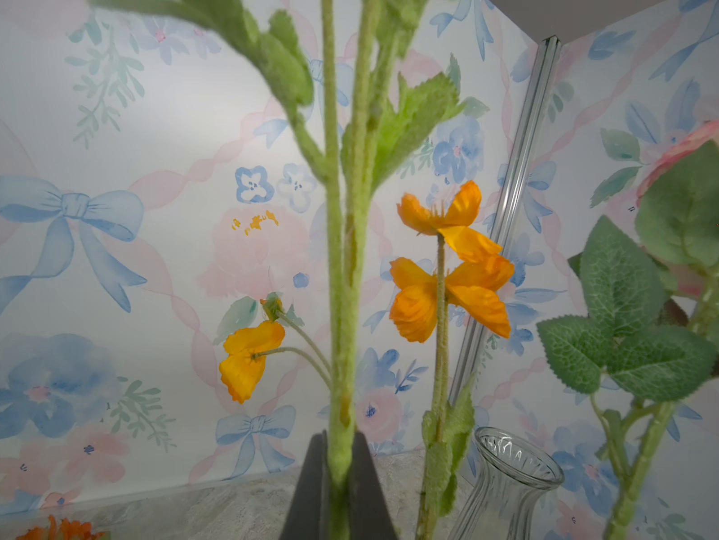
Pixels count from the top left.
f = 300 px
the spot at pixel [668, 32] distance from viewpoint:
591 millimetres
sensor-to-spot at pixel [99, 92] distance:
352 millimetres
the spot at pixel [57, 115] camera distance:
333 millimetres
